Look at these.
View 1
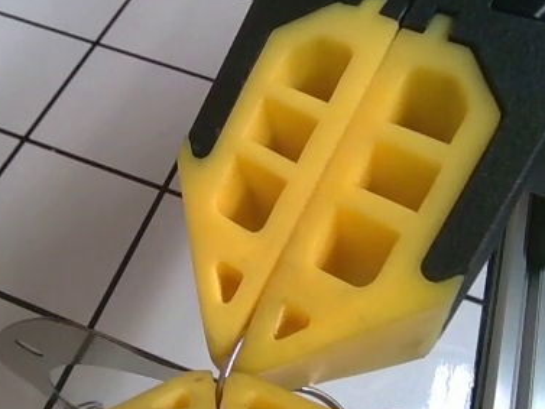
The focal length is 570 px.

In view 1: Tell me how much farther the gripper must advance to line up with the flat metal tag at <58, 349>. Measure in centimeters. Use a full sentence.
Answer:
Projected onto the approach axis, the distance from the fingertips to the flat metal tag at <58, 349> comes to 16.4 cm.
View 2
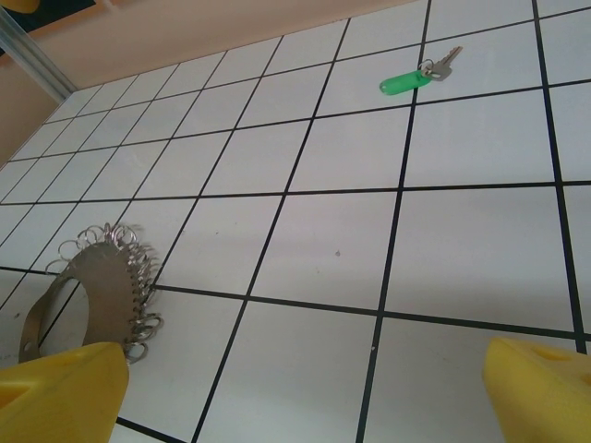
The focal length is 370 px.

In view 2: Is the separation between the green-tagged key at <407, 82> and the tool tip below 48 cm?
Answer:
yes
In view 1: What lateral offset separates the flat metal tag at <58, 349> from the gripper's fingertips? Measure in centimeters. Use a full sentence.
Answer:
The lateral move that lines the hand up with the flat metal tag at <58, 349> is 8.0 cm to the left.
